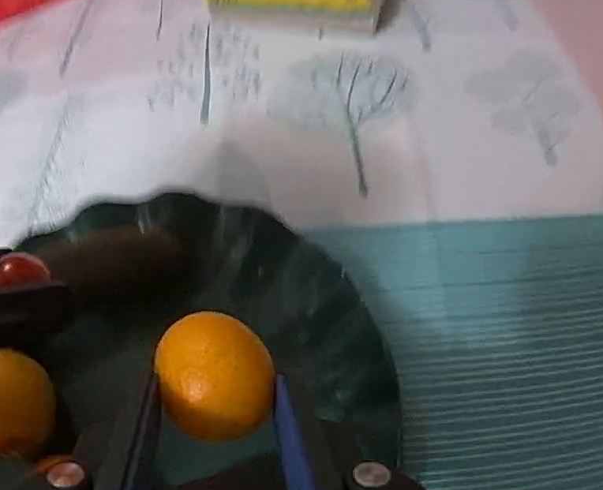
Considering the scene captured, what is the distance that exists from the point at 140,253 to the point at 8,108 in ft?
0.82

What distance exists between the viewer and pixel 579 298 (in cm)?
21.3

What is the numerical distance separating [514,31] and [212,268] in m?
0.29

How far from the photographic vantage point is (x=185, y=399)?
0.11 metres

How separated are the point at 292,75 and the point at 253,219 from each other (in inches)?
5.42

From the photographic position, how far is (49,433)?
18.7 cm

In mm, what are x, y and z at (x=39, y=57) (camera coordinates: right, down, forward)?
(-239, -181, 382)

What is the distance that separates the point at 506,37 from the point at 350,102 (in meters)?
0.14

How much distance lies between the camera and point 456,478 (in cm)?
18.0

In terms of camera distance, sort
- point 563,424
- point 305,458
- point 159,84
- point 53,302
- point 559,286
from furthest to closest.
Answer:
1. point 159,84
2. point 559,286
3. point 563,424
4. point 53,302
5. point 305,458

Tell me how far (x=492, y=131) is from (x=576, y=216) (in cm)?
7.2

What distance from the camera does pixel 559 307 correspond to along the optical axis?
213 mm

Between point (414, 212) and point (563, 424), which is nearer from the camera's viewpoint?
point (563, 424)

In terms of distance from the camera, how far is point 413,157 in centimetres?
26.7

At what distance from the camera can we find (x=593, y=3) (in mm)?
338

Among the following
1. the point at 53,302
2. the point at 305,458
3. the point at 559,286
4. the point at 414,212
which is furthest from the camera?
the point at 414,212

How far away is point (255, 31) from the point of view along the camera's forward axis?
0.35 metres

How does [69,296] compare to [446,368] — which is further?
[446,368]

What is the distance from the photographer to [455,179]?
256 millimetres

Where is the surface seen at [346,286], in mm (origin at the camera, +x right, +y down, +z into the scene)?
(19, 17, 202)

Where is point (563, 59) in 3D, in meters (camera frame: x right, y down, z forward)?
(0.199, -0.134, 0.301)

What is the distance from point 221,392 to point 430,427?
4.75 inches
